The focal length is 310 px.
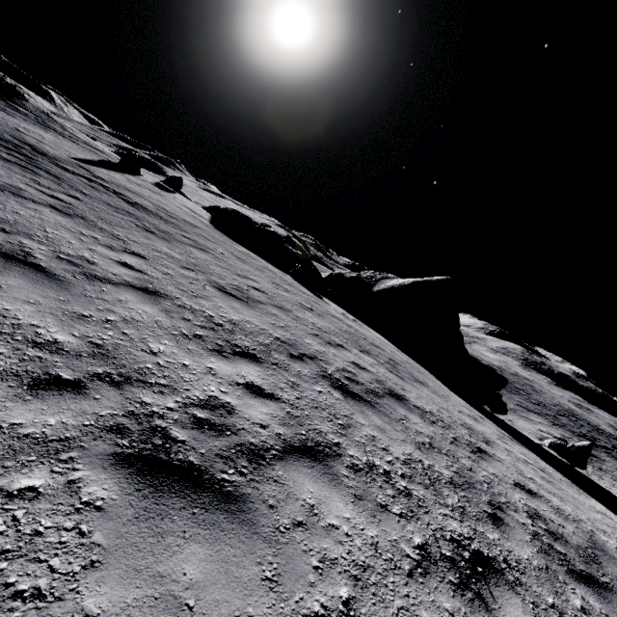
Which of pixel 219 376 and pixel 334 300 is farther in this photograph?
pixel 334 300

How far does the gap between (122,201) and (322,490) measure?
512 inches

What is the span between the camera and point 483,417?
12.1 m

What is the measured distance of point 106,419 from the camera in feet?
9.06

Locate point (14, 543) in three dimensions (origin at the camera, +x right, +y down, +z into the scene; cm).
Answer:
(-165, 132, 174)

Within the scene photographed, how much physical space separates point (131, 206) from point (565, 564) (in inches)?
593

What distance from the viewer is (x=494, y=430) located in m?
10.8

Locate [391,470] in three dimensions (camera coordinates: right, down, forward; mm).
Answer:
(1167, 2273, 4316)

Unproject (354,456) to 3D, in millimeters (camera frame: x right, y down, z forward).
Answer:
(620, 2005, 4180)

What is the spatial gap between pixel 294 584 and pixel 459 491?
3.57m

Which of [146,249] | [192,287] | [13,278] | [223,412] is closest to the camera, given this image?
[223,412]

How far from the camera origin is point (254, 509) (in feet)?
8.73

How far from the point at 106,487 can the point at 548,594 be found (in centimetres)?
487

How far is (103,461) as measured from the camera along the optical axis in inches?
94.7

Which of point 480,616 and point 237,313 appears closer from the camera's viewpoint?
point 480,616

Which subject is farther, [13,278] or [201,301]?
[201,301]

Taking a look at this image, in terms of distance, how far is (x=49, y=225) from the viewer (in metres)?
6.34

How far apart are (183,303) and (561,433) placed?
55678 millimetres

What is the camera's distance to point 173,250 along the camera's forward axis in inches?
365

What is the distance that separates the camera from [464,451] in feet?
20.9

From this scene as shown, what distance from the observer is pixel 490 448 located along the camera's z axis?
7750 mm

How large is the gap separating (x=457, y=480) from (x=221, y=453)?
4093mm

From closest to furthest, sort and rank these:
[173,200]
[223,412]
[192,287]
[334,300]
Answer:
[223,412], [192,287], [173,200], [334,300]
